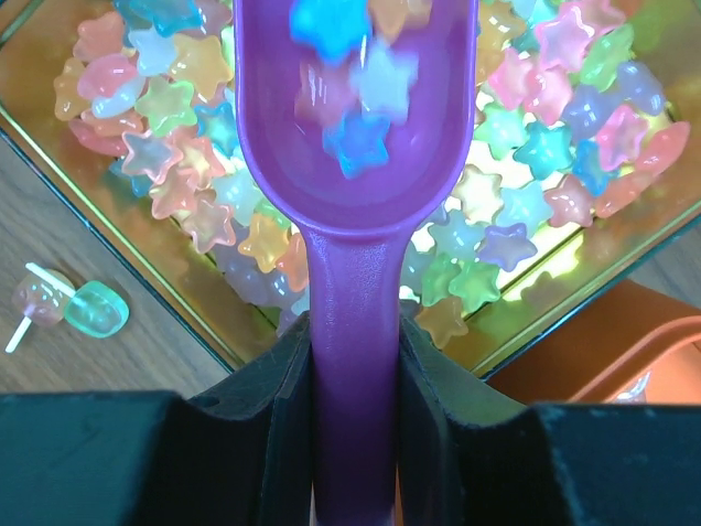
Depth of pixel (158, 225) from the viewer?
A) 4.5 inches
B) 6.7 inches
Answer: B
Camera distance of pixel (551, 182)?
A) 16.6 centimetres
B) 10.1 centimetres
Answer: A
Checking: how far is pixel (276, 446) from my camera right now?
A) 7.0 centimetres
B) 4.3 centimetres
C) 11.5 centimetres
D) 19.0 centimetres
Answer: A
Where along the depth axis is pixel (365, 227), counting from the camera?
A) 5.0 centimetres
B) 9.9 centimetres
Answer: B
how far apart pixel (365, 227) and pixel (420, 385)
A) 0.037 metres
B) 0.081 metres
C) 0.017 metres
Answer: A
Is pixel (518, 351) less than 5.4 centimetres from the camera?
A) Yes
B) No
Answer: B
